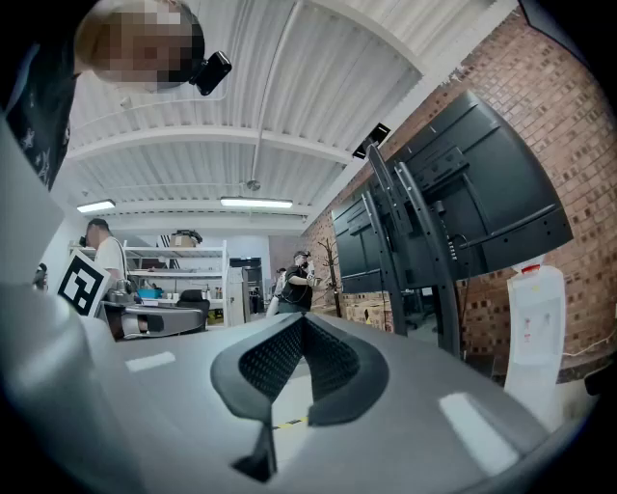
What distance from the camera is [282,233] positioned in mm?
3379

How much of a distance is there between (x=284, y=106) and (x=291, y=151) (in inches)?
24.69

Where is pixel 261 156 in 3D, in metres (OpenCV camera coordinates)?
(-0.619, -1.156, 1.772)

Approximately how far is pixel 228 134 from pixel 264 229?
6.551ft

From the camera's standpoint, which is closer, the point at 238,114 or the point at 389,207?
the point at 389,207

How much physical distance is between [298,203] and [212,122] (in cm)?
208.7

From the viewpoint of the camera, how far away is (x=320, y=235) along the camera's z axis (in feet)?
8.62

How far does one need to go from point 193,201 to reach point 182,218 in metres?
0.54

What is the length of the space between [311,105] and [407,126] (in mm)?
992

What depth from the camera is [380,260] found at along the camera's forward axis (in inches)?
26.64

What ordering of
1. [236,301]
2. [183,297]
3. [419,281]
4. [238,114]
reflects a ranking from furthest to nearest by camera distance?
[236,301] > [183,297] > [238,114] > [419,281]

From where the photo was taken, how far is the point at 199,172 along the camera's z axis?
173.1cm

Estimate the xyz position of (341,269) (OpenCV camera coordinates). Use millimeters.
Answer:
(239, 193, 989)

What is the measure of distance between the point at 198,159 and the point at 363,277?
233.4 cm

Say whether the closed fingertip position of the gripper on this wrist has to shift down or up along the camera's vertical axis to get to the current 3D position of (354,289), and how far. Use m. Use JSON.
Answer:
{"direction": "down", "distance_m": 0.231}

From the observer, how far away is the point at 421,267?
1.521ft

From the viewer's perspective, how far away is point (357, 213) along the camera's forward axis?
75.8 cm

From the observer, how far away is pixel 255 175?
6.768 ft

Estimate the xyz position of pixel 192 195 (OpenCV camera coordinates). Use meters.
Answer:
(-2.031, -0.822, 2.123)

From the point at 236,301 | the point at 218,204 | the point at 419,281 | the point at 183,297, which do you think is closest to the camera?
the point at 419,281

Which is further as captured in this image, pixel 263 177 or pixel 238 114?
pixel 263 177

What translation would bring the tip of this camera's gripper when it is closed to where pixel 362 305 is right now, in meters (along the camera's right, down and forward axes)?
(0.525, 0.539, 1.141)

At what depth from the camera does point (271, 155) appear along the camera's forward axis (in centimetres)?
179.2

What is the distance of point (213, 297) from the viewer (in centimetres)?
190.8

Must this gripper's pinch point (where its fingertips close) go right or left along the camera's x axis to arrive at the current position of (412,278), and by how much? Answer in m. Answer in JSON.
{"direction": "right", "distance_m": 0.422}

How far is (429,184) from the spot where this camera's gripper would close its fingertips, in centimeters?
58.5

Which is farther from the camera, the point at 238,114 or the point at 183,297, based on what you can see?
the point at 183,297
